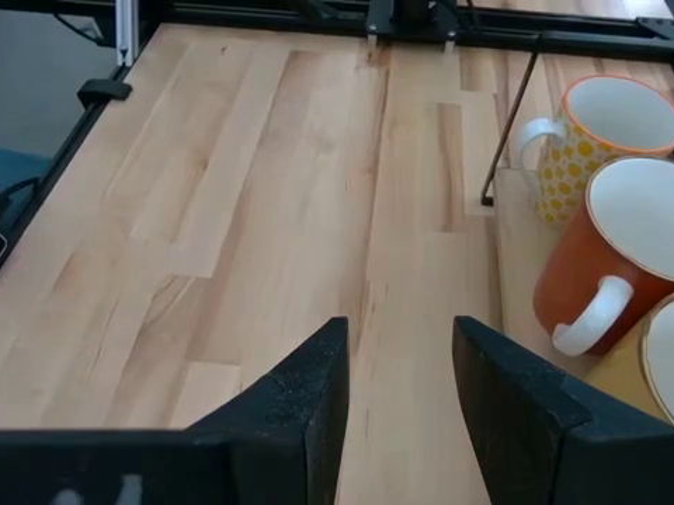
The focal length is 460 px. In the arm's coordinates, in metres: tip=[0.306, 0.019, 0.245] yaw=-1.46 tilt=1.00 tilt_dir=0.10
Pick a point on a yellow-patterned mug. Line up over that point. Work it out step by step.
Yellow-patterned mug: pixel (617, 119)
Where the gripper would land: (368, 504)
Offset right in the picture ~ 0.190 m
Offset up in the picture ~ 0.248 m
Picture right, in the arm's axes = (cos(yaw), sin(yaw)) = (cos(-1.46), sin(-1.46)) = (0.111, -0.994)
Picture up, in the arm's axes = (-sin(yaw), cos(yaw)) = (0.994, 0.111)
Move = offset right * picture right + offset up * picture up = 0.190 * (0.111, -0.994) + 0.248 * (0.994, 0.111) = (0.268, -0.161) m
Goal = tip + move = (0.306, 0.019) + (0.268, -0.161) = (0.574, -0.142) m
Length of the move = sqrt(0.268**2 + (-0.161)**2) = 0.313 m
Lined up before moving (within 0.02 m)? 0.313 >= 0.02, so no
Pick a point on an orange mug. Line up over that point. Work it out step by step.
Orange mug: pixel (662, 236)
Where the gripper would land: (368, 504)
Offset right in the picture ~ 0.157 m
Offset up in the picture ~ 0.108 m
Picture right, in the arm's axes = (cos(yaw), sin(yaw)) = (cos(-1.46), sin(-1.46)) = (0.111, -0.994)
Picture up, in the arm's axes = (-sin(yaw), cos(yaw)) = (0.994, 0.111)
Move = offset right * picture right + offset up * picture up = 0.157 * (0.111, -0.994) + 0.108 * (0.994, 0.111) = (0.125, -0.144) m
Goal = tip + move = (0.306, 0.019) + (0.125, -0.144) = (0.431, -0.125) m
Length of the move = sqrt(0.125**2 + (-0.144)**2) = 0.191 m
Lined up before moving (within 0.02 m)? 0.191 >= 0.02, so no
